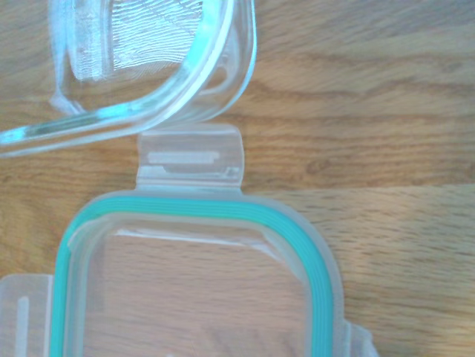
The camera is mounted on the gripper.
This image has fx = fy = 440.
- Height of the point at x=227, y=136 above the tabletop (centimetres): 0.0
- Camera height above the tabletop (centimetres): 15.3
